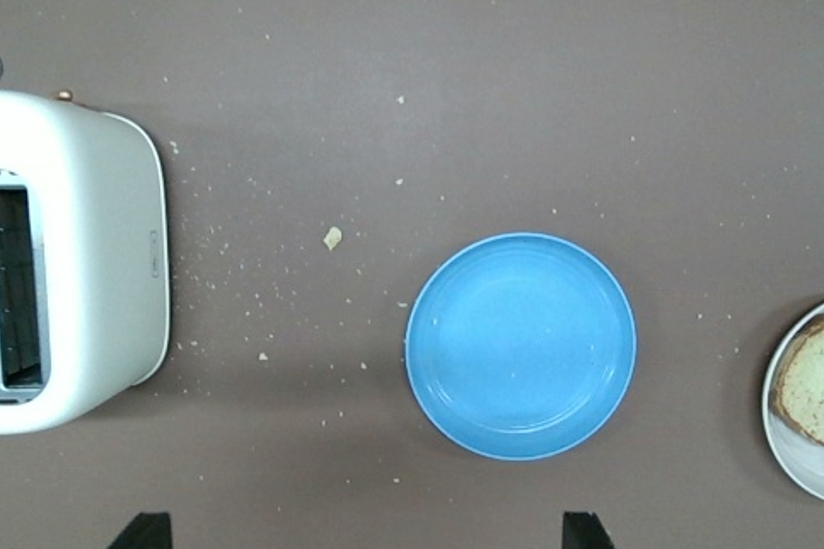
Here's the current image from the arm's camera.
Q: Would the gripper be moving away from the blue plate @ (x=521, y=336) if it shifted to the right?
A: no
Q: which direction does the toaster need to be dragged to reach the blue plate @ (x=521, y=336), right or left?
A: right
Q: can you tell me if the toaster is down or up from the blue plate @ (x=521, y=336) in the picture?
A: up
